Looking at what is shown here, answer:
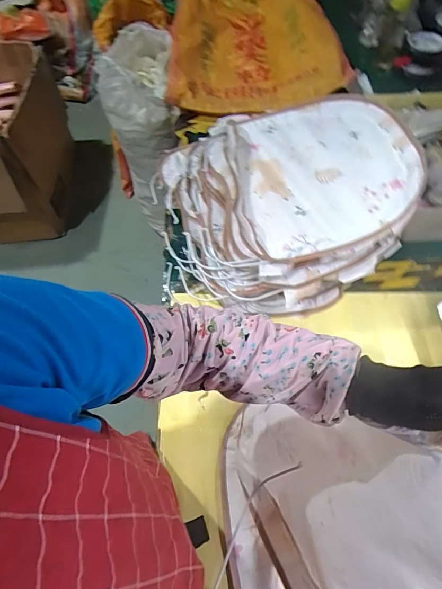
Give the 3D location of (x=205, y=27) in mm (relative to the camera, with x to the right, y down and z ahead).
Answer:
(-57, -1002, 1359)

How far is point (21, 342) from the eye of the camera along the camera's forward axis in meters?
0.22

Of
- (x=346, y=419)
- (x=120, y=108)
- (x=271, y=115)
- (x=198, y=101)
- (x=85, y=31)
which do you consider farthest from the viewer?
(x=85, y=31)

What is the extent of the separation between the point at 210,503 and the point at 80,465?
1.385 ft

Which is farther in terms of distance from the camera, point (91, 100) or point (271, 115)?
point (91, 100)

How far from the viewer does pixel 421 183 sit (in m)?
0.64

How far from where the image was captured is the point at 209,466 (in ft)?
2.01

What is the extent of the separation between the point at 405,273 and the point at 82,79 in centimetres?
246.7

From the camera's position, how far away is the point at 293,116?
30.91 inches

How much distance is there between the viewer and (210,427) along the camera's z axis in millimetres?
637

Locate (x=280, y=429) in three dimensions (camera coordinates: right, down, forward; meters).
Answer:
(0.086, 0.196, 0.526)

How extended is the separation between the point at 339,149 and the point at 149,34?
0.98m

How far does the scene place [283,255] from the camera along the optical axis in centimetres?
66.5

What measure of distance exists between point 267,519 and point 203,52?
1.38m

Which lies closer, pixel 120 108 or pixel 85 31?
pixel 120 108

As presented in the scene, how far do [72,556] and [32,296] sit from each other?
0.16 m

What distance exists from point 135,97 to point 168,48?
0.28 metres

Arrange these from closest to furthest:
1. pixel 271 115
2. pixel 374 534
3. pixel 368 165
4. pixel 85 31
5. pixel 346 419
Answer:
pixel 374 534 < pixel 346 419 < pixel 368 165 < pixel 271 115 < pixel 85 31

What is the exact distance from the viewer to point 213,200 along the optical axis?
2.591 feet

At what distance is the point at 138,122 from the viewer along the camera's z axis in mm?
1234

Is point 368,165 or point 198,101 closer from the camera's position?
point 368,165

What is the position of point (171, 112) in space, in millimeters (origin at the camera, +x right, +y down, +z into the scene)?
(-156, -574, 1144)

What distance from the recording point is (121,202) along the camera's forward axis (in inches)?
73.52
